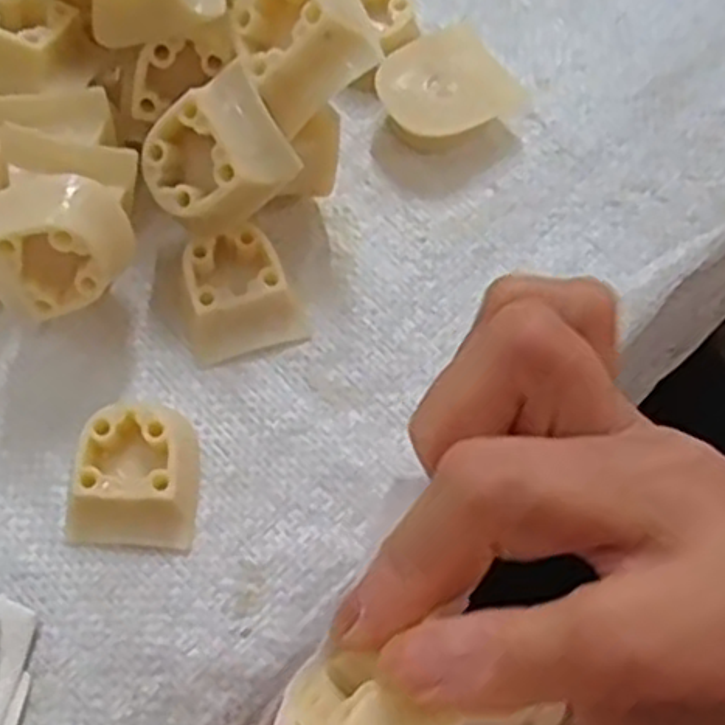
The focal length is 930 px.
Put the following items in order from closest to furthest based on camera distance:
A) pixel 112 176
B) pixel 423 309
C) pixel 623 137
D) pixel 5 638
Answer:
pixel 5 638
pixel 112 176
pixel 423 309
pixel 623 137

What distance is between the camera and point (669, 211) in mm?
338

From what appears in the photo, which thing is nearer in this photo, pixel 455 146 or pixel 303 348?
pixel 303 348

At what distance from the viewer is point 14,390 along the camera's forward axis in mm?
292

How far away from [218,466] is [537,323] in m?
0.144

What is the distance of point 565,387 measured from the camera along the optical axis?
17.1 cm

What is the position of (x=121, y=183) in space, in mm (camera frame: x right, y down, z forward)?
(-72, -52, 280)

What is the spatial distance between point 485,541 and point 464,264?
17.5cm

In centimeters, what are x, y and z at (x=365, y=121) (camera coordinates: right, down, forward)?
(0.0, -8.4, 34.5)

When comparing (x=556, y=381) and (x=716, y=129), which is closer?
(x=556, y=381)

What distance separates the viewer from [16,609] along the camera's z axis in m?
0.258

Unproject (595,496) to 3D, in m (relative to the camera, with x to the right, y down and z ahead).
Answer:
(0.040, 0.023, 0.163)

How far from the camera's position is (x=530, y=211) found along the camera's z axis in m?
0.335

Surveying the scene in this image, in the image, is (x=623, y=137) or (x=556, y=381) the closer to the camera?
(x=556, y=381)

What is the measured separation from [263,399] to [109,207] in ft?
0.246

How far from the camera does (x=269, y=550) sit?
0.908 feet

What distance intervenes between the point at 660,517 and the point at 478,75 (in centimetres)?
21.6

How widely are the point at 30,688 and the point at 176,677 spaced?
42 millimetres

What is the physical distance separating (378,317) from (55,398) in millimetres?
108

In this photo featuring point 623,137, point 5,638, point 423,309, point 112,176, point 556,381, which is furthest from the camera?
point 623,137

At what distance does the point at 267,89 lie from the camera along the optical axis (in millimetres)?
282

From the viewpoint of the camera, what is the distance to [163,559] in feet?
0.888

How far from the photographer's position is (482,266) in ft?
1.063
